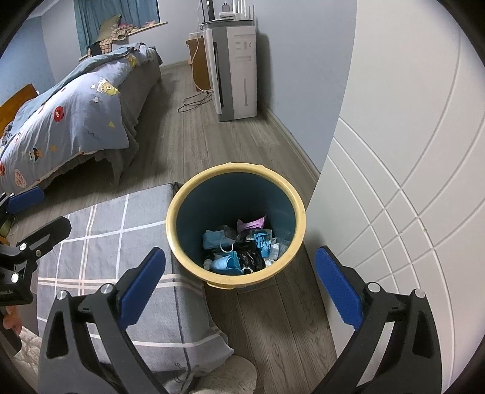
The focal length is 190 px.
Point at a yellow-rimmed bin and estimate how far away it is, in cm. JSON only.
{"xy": [226, 193], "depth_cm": 44.7}
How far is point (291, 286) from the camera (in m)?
0.49
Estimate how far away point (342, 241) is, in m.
0.33
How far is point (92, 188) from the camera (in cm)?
77.6
